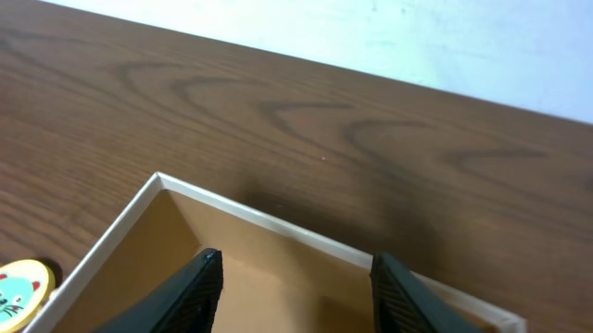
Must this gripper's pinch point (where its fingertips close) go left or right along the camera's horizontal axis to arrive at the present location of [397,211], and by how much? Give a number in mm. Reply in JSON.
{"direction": "right", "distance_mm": 92}

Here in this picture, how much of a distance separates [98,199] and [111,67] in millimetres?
195

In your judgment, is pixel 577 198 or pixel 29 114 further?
pixel 29 114

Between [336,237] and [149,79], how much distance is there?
28.9cm

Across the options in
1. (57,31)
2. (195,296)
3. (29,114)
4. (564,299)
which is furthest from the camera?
(57,31)

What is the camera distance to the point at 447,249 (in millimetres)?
248

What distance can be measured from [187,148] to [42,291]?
6.19 inches

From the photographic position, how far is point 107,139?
0.31 metres

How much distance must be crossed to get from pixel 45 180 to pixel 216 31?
0.26 m

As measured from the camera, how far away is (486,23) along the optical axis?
0.29 m

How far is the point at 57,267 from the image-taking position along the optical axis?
229mm

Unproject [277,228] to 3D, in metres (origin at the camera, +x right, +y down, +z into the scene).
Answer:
(-0.008, 0.033, 0.154)

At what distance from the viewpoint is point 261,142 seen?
0.31 metres

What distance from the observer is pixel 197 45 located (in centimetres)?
40.2

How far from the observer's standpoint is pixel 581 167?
30.1cm

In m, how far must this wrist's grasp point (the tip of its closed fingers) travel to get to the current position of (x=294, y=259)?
0.09

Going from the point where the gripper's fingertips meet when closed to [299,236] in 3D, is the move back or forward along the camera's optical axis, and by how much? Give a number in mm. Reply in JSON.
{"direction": "forward", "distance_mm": 57}

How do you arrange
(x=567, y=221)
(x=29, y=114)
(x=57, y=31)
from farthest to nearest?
1. (x=57, y=31)
2. (x=29, y=114)
3. (x=567, y=221)

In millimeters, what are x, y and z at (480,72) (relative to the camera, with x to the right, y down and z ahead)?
(205, -102, 327)

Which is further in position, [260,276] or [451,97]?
[451,97]

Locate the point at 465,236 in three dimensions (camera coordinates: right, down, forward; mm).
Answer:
(147, 61, 255)

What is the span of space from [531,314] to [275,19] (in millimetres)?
373

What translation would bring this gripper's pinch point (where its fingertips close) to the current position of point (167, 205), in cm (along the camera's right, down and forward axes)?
(-7.1, -1.2, 7.5)

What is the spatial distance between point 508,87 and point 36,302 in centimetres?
47.1

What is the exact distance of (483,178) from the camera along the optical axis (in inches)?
11.42

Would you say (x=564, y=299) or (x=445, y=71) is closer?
(x=564, y=299)

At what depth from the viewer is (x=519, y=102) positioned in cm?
34.1
